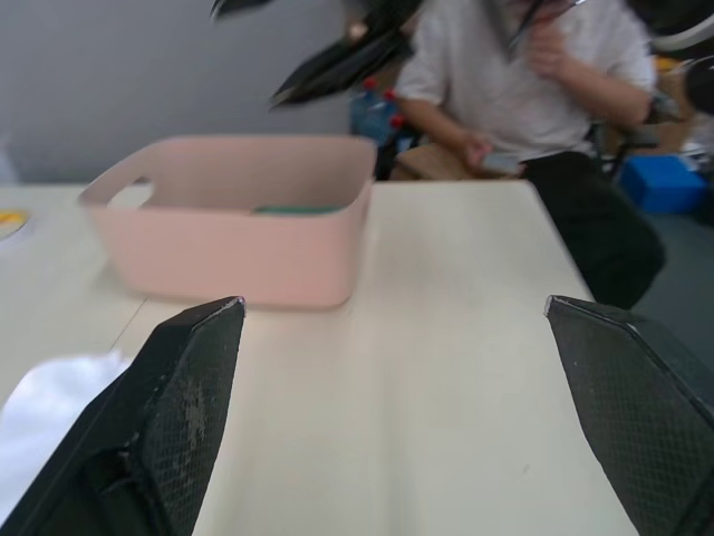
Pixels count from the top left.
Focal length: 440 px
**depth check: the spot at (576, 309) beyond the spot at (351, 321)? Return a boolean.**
False

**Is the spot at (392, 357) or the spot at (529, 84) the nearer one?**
The spot at (392, 357).

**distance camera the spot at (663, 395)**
About 2.5 inches.

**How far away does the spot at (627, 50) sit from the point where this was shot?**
About 34.3 inches.

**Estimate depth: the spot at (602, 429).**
About 3.1 inches.

